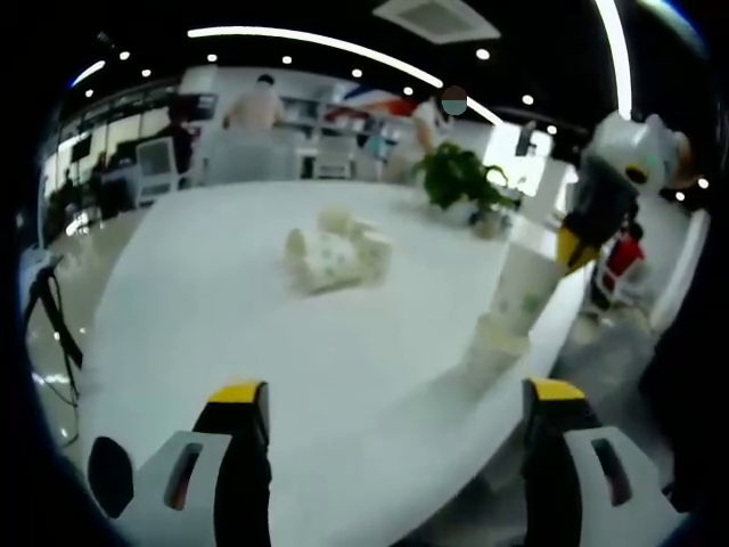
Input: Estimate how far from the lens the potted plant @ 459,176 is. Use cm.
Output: Roughly 74.1cm
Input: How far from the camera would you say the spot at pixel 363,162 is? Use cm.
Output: Roughly 262.6cm
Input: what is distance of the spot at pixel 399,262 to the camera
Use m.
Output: Roughly 0.521m
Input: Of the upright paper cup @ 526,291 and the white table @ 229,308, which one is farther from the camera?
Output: The white table
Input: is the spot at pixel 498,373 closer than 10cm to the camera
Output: No
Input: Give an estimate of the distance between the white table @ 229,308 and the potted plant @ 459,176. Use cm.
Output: Roughly 75.5cm
